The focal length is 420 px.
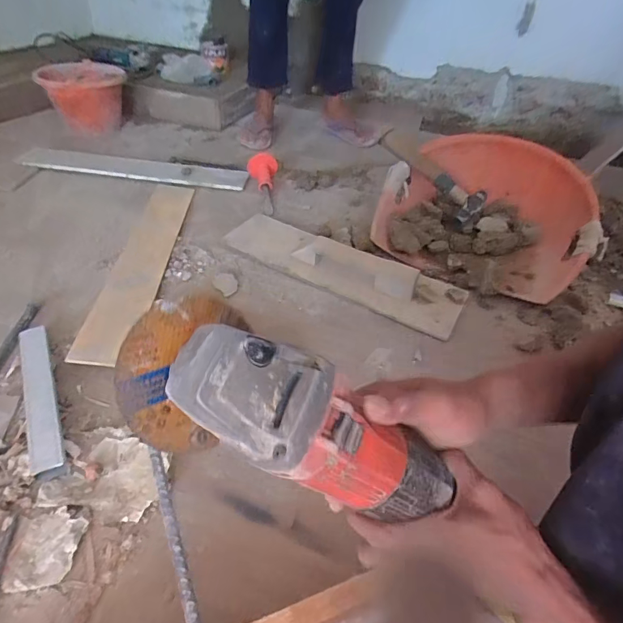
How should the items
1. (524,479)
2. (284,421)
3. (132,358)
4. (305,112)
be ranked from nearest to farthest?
(284,421) → (132,358) → (524,479) → (305,112)

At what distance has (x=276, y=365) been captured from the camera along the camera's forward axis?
22.0 cm

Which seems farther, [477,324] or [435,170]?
[435,170]

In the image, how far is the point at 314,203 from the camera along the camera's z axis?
1.086m

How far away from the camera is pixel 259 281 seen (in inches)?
32.20

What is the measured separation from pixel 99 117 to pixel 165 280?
0.735m

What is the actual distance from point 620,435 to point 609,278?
0.854m

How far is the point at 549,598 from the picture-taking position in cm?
25.9

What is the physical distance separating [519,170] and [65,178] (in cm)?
115.1

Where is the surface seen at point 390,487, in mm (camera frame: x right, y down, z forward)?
(49, 108, 259)

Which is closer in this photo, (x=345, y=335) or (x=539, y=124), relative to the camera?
(x=345, y=335)

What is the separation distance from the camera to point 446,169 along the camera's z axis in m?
1.029

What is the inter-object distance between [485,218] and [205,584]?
89.4 centimetres

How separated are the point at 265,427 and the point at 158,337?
0.082 m

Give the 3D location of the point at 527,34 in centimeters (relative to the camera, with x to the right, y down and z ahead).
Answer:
(77.1, -99.1, 150.7)

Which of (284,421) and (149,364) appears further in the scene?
(149,364)

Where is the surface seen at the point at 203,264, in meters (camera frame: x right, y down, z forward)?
(-0.216, -0.094, 0.839)

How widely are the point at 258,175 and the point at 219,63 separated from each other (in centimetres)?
61.3

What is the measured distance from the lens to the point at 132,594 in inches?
16.90

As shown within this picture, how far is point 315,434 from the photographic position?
21.4 cm

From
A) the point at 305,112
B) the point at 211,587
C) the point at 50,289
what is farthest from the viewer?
the point at 305,112

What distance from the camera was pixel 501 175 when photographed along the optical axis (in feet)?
3.549

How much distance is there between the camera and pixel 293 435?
207 millimetres
